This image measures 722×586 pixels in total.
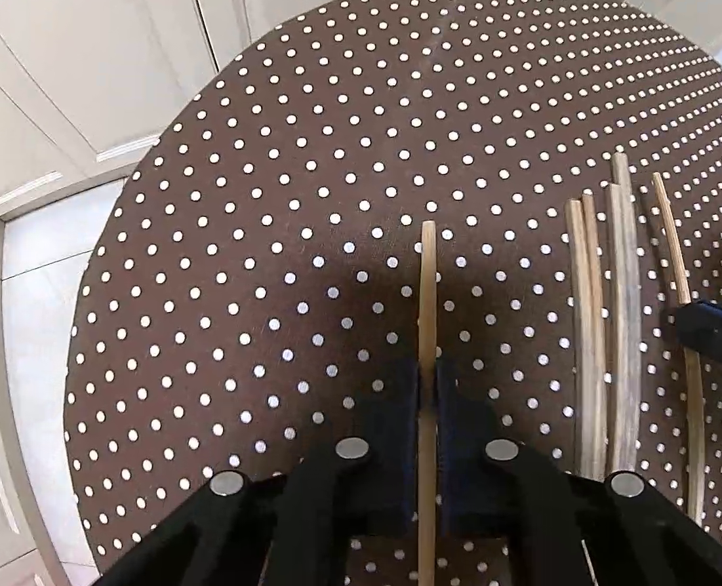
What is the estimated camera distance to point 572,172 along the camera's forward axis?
0.16 meters

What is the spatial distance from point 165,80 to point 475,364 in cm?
70.8

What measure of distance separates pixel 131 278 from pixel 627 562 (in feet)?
0.56

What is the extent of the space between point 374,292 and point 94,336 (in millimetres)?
115

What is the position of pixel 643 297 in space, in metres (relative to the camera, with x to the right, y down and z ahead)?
(0.124, 0.004, 0.148)

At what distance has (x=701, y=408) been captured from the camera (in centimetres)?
13.6

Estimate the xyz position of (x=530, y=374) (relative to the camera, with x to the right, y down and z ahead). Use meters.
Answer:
(0.062, 0.031, 0.141)

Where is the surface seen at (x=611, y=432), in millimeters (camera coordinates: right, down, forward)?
(100, 59, 136)

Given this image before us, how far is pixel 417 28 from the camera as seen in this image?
168 millimetres

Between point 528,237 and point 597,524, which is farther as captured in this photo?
point 528,237

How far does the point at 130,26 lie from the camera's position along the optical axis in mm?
434

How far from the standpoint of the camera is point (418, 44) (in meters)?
0.17

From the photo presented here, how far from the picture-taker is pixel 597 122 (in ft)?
0.54

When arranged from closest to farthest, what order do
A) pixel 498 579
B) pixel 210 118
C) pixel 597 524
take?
1. pixel 597 524
2. pixel 498 579
3. pixel 210 118

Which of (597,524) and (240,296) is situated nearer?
(597,524)

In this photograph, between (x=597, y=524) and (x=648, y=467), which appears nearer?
(x=597, y=524)

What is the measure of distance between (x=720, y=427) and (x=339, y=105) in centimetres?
24.3

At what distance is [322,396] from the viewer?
0.450 ft

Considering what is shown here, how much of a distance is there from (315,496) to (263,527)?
1.5 centimetres

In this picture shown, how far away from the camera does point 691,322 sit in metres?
0.12

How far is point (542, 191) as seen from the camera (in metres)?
0.15

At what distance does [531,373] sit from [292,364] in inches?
3.44

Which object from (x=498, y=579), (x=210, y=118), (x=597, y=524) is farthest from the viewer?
(x=210, y=118)
